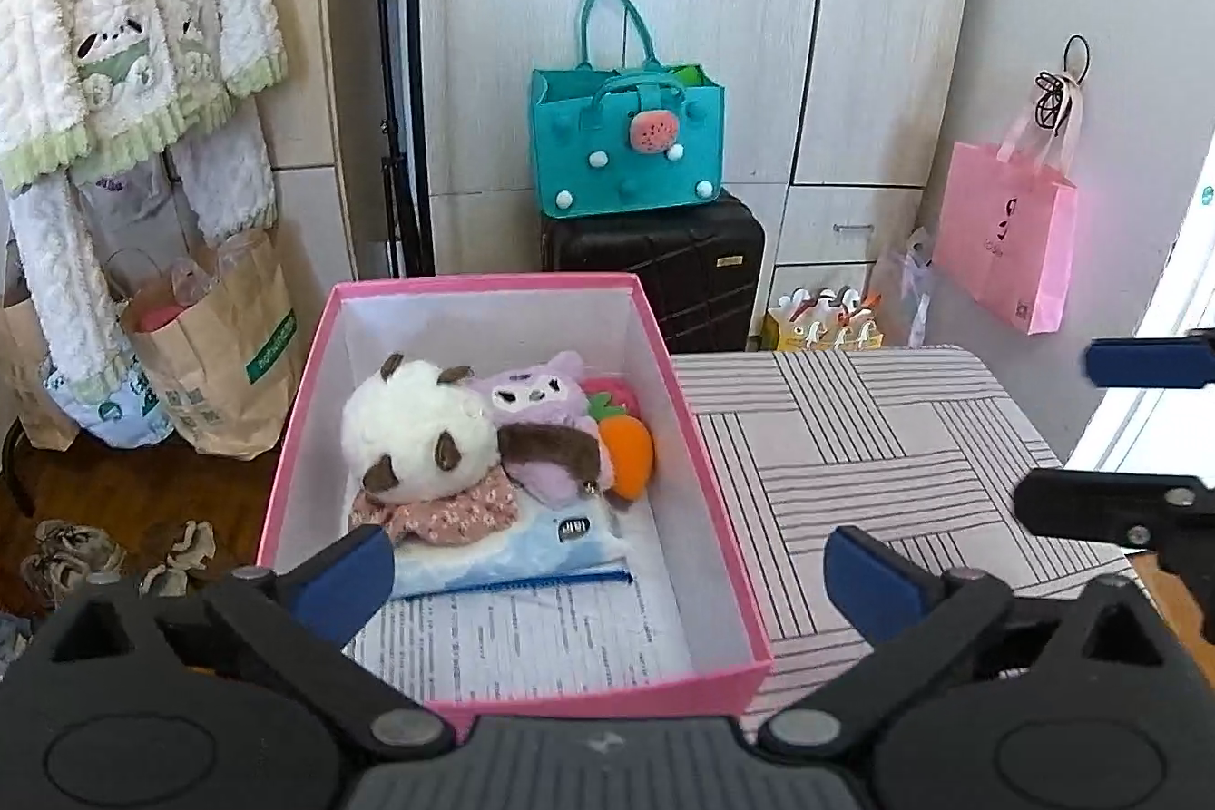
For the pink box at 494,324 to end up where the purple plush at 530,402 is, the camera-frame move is 3.0 centimetres to the right, 5.0 centimetres down and 5.8 centimetres back.
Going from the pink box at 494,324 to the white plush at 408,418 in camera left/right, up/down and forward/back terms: 2.4 centimetres to the left, 5.6 centimetres down and 12.7 centimetres back.
